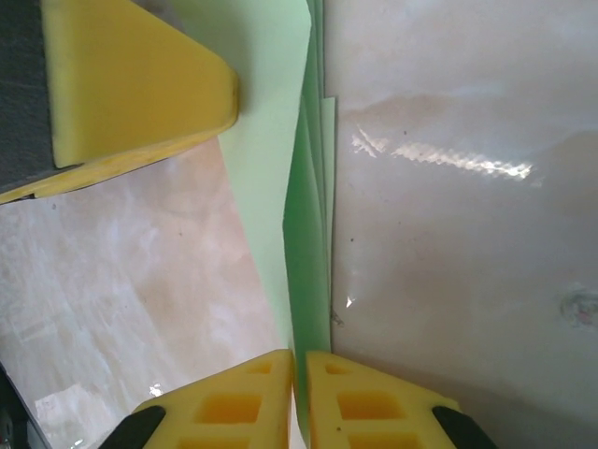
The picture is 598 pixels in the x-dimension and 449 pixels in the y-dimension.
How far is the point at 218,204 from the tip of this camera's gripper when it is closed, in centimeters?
5.2

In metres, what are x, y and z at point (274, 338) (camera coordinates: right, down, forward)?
(-0.007, 0.030, 0.100)

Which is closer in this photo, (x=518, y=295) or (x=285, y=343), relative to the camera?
(x=518, y=295)

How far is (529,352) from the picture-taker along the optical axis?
0.063m

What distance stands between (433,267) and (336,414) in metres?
0.032

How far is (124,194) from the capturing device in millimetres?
145

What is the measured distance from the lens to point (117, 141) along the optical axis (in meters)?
0.064

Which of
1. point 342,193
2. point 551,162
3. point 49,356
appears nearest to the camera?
point 551,162

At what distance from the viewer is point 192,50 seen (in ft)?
0.246

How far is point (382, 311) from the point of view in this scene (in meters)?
0.079

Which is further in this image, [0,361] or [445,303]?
[0,361]

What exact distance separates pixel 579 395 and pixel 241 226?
0.081 metres

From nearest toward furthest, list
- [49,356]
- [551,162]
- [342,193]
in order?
[551,162] < [342,193] < [49,356]

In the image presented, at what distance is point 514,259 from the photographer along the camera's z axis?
0.063m

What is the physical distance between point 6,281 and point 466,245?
0.326m

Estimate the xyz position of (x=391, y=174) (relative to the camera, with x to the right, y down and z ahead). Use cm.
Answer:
(1.9, -1.1, 7.5)

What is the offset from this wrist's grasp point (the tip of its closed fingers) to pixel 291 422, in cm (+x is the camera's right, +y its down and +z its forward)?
(-0.3, 1.6, 0.4)

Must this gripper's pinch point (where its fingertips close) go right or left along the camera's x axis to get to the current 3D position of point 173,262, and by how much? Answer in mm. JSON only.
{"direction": "left", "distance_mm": 45}

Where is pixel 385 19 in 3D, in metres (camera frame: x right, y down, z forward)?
(0.017, -0.041, 0.072)

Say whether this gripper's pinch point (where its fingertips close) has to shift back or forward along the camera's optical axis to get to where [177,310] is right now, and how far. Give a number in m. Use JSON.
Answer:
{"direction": "forward", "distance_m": 0.036}

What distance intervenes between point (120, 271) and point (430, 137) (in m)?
0.136

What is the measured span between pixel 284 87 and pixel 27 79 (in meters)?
0.051

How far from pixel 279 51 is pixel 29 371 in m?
0.295

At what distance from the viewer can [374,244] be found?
3.10 inches

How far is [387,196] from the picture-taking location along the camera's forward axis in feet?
0.249

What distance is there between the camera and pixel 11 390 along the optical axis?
11.34 inches

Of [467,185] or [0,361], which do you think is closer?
[467,185]
